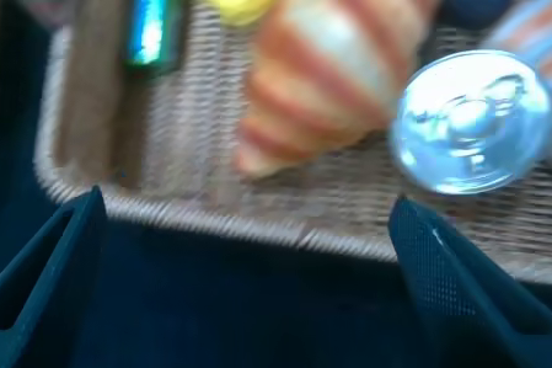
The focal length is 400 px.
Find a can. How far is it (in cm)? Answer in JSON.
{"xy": [475, 123], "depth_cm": 18.2}
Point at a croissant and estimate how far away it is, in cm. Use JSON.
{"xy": [336, 47], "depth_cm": 16.8}
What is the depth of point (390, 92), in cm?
17.6
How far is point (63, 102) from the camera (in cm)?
19.8
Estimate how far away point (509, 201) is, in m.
0.228
